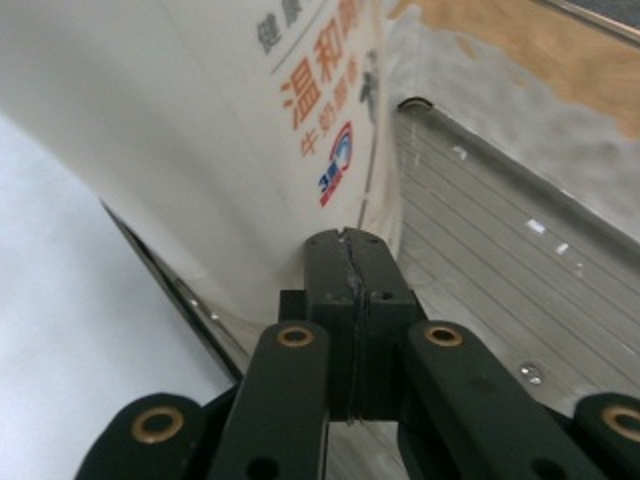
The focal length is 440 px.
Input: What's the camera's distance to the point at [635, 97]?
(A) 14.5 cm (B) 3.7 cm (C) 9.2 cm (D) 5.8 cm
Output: A
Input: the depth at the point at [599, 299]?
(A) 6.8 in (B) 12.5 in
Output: A
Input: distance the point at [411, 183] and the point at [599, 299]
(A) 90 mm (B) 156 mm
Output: A
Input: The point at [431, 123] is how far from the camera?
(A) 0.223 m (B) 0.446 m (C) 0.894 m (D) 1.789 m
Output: A
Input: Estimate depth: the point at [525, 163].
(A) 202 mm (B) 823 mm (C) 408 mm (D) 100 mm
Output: A
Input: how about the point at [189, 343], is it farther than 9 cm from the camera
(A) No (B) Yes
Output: B
